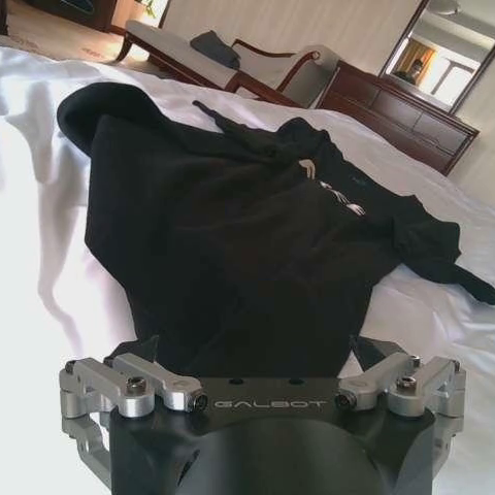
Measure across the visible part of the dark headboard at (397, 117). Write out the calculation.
Actual size ≈ 111.5 cm
Edges: (330, 82), (463, 152)
Size in the image = √((463 - 330)² + (152 - 82)²) = 150 px
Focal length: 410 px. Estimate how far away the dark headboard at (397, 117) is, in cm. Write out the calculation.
Depth = focal length · actual size / size in the image = 410 · 111.5 / 150 = 304.8 cm
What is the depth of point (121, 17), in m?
4.920
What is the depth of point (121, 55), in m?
3.816
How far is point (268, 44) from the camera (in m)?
3.813
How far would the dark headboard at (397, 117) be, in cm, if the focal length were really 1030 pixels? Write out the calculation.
Depth = focal length · actual size / size in the image = 1030 · 111.5 / 150 = 765.6 cm
